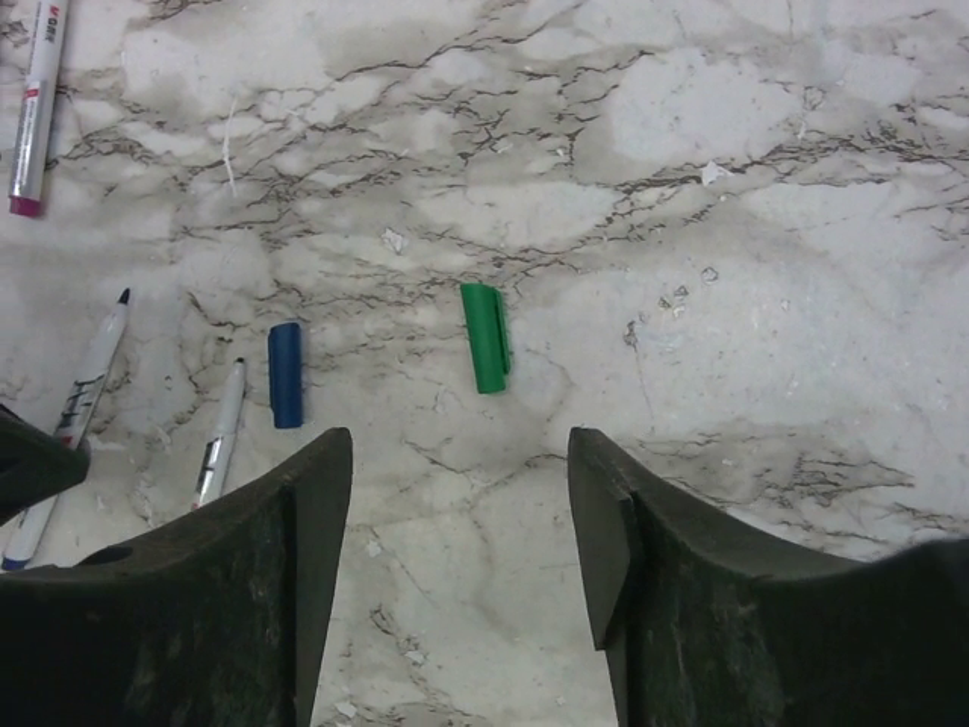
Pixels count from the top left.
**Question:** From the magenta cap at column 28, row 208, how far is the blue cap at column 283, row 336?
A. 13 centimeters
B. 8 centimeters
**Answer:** A

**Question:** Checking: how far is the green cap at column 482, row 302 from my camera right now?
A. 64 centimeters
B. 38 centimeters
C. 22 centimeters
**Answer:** C

